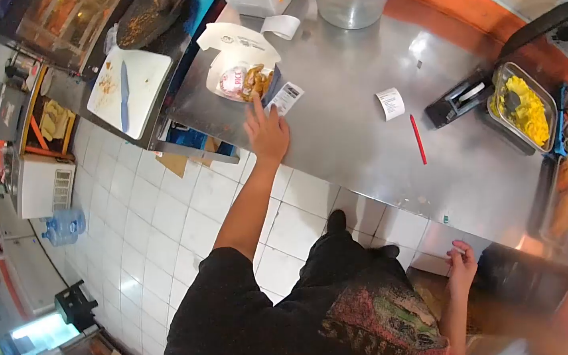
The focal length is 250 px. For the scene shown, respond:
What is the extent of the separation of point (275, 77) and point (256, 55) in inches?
3.87

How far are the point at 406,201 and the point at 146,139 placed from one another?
828mm

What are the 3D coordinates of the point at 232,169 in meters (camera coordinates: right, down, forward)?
(-0.328, -0.045, 1.538)

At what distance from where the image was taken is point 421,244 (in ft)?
4.368

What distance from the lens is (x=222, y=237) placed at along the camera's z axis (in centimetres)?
47.3

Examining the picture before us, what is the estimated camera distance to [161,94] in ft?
2.371

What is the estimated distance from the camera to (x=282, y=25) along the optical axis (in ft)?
1.980

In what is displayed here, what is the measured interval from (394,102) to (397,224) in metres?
1.055

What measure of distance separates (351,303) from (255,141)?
423 millimetres

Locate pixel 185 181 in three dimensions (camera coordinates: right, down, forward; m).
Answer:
(-0.690, 0.032, 1.620)

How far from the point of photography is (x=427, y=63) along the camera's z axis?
951 millimetres

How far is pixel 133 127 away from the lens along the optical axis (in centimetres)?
76.0

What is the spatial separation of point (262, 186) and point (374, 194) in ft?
0.986

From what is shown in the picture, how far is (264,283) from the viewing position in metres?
1.541

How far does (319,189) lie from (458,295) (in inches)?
45.26

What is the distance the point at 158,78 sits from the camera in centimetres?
72.4

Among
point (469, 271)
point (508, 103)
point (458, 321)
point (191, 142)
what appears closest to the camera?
point (458, 321)

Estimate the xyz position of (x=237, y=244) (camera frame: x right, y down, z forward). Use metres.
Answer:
(-0.095, 0.131, 0.469)

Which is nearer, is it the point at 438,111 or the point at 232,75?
the point at 438,111

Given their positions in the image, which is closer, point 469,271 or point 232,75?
point 469,271

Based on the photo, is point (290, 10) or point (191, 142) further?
point (191, 142)

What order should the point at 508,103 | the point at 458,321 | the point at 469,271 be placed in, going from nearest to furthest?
1. the point at 458,321
2. the point at 469,271
3. the point at 508,103

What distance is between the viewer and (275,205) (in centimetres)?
149.8
